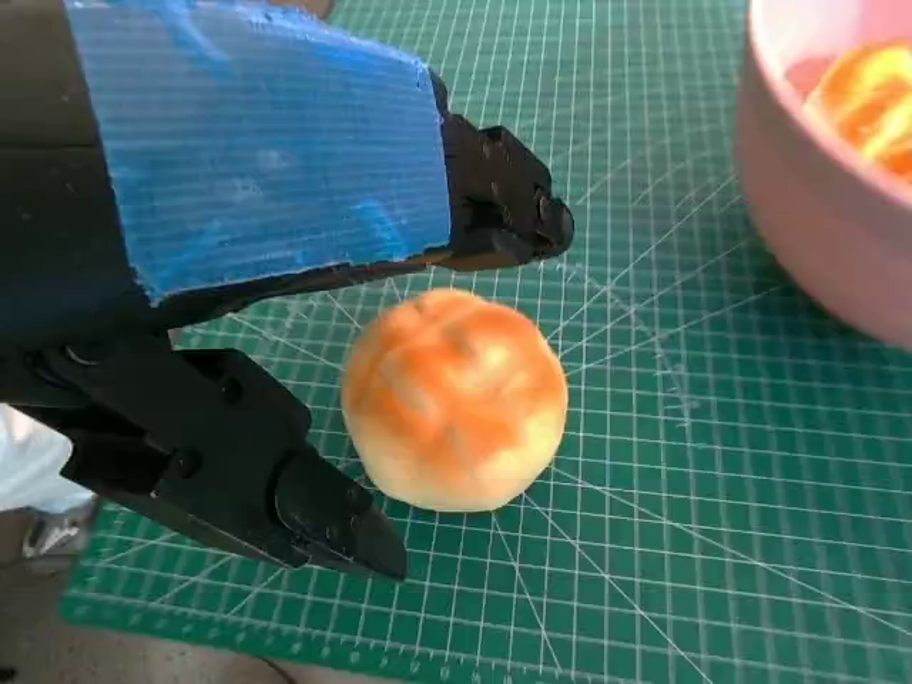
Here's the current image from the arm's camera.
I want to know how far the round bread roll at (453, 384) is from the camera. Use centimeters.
~16.5 cm
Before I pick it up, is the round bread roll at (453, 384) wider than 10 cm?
no
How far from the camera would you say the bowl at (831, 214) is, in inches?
~5.8 in
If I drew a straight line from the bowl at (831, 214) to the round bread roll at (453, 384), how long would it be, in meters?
~0.112 m
